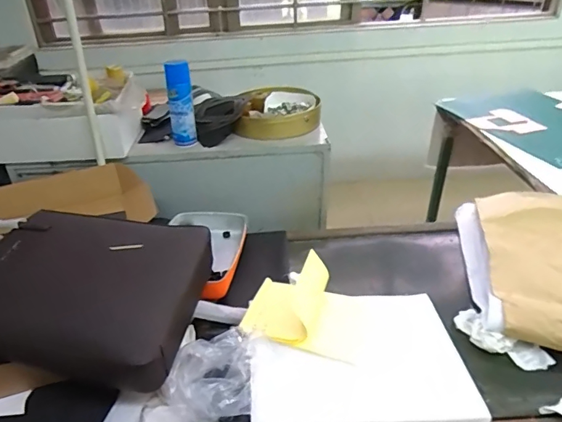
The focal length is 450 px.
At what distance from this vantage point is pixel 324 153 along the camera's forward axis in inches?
47.04

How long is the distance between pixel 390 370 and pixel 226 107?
83.0 centimetres

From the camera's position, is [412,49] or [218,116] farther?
[412,49]

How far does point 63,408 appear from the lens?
27.30 inches

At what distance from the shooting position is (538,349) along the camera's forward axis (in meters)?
0.815

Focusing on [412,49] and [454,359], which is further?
[412,49]

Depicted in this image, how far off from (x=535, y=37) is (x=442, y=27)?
0.478 metres

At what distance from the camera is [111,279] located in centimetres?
73.2

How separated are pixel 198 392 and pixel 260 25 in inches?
83.30

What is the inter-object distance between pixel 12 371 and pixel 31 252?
19.8 centimetres

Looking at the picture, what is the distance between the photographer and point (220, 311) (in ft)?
2.819

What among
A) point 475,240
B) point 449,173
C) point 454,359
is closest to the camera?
point 454,359

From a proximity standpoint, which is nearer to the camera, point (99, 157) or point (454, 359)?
point (454, 359)

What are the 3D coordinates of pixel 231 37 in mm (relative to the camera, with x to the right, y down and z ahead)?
(-258, -891, 2300)

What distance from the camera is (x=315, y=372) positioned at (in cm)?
69.5

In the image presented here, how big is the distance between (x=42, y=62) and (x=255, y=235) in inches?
69.20

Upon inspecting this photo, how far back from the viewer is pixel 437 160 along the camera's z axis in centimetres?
187.9

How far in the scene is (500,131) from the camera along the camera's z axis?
1.507 metres

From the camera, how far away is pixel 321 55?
241.4 centimetres

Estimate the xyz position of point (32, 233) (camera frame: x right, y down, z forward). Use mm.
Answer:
(-458, 42, 793)

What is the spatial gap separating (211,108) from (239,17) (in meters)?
1.191

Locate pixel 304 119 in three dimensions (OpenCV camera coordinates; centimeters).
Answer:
(6.1, -24.7, 123.0)

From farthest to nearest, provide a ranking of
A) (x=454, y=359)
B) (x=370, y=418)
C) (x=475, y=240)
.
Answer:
(x=475, y=240) → (x=454, y=359) → (x=370, y=418)
